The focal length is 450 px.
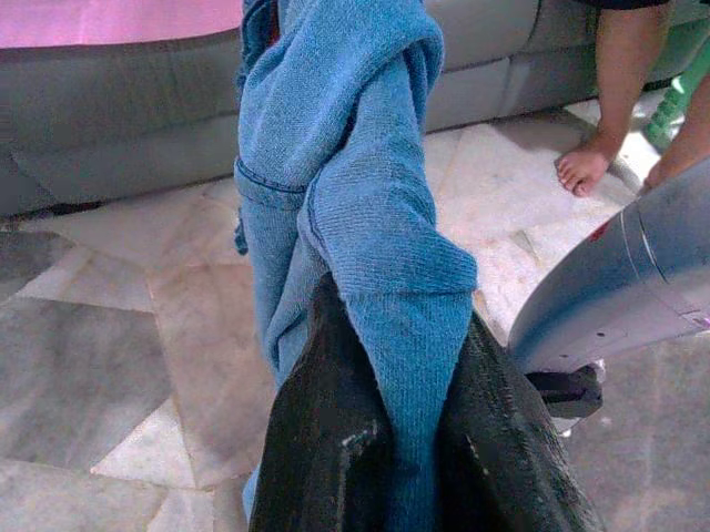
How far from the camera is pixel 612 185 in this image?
3.563 feet

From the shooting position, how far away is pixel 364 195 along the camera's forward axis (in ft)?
0.249

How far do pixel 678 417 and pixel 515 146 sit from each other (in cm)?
71.3

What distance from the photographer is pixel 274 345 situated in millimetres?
133

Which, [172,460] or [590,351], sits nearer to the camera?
[590,351]

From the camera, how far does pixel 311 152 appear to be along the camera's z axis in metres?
0.101

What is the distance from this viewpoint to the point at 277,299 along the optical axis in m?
0.130

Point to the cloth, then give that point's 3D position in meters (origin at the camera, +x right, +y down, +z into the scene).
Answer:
[355, 167], at (0.000, -0.018, 0.083)

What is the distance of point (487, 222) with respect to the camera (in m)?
1.023

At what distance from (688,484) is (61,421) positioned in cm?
105.5

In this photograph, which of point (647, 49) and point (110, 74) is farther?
point (647, 49)

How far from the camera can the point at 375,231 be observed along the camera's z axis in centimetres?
6.8

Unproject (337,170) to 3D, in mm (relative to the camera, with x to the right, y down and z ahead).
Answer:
(-4, -19, 87)

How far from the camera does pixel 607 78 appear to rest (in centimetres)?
97.2

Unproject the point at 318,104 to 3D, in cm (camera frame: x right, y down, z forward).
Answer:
(-0.9, -3.6, 10.0)

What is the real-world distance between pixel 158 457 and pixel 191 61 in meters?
0.677

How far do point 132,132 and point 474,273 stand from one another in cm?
95.9

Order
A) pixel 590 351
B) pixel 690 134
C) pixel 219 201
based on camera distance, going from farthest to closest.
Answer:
1. pixel 219 201
2. pixel 690 134
3. pixel 590 351
